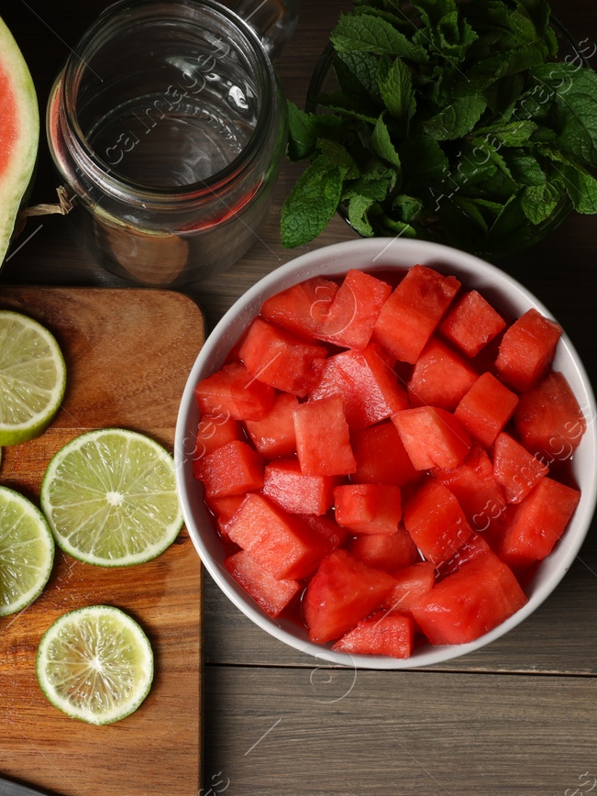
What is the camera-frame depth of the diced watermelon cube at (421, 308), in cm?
73.4
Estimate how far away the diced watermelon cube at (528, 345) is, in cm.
73.1
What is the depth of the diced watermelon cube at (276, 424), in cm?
74.7
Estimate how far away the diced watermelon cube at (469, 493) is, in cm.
73.8
